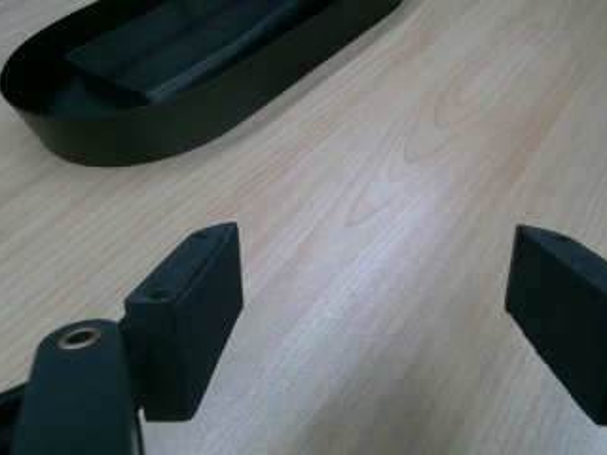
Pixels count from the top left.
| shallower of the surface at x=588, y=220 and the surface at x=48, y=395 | the surface at x=48, y=395 |
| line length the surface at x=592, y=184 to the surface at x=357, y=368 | 4.9 inches |
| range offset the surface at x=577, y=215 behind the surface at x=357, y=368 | 0.9 inches |
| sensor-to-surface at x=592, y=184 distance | 6.4 inches |
